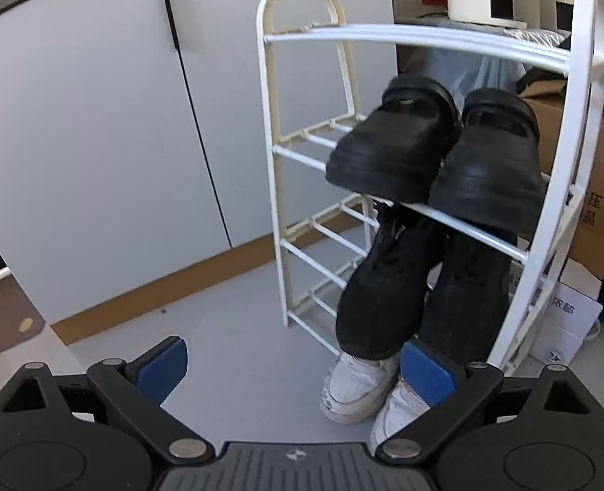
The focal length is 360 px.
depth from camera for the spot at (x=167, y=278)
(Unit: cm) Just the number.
79.6
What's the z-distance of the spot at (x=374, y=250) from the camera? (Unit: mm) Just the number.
458
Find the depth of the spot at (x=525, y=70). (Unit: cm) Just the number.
69.1
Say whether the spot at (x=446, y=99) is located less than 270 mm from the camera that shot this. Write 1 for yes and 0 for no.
0
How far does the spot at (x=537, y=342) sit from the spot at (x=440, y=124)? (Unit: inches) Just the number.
18.8
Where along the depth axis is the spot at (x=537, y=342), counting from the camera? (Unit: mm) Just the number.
560
